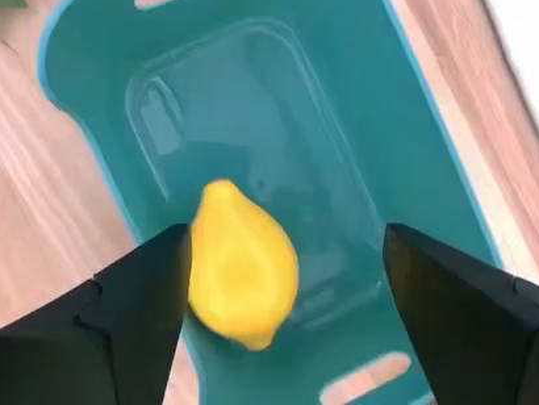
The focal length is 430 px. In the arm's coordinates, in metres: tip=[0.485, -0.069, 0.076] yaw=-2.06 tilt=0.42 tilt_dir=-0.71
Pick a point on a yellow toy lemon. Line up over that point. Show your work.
Yellow toy lemon: pixel (245, 271)
Going straight down, the gripper lands at: (273, 234)
Gap right in the image ≈ -0.011 m
Gap up in the image ≈ -0.011 m
Image right, in the arm's axes = (cos(yaw), sin(yaw)) = (cos(-2.06), sin(-2.06)) = (-0.470, -0.883)
Image up, in the arm's axes = (-sin(yaw), cos(yaw)) = (0.883, -0.470)
Move = gap right · image right + gap up · image up = -0.011 · (-0.470, -0.883) + (-0.011) · (0.883, -0.470) = (-0.005, 0.015) m
Target = tip + move = (0.485, -0.069) + (-0.005, 0.015) = (0.480, -0.054) m
Distance to move = √((-0.005)² + 0.015²) = 0.016 m
Lined up before the move (within 0.02 m)? 0.016 < 0.02, so yes
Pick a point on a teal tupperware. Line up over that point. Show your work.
Teal tupperware: pixel (247, 83)
Going straight down, the gripper lands at: (273, 234)
Gap right in the image ≈ -0.006 m
Gap up in the image ≈ 0.061 m
Image right, in the arm's axes = (cos(yaw), sin(yaw)) = (cos(-2.06), sin(-2.06)) = (-0.470, -0.883)
Image up, in the arm's axes = (-sin(yaw), cos(yaw)) = (0.883, -0.470)
Move = gap right · image right + gap up · image up = -0.006 · (-0.470, -0.883) + 0.061 · (0.883, -0.470) = (0.057, -0.023) m
Target = tip + move = (0.485, -0.069) + (0.057, -0.023) = (0.542, -0.092) m
Distance to move = √(0.057² + (-0.023)²) = 0.061 m
Lined up before the move (within 0.02 m)? 0.061 ≥ 0.02, so no
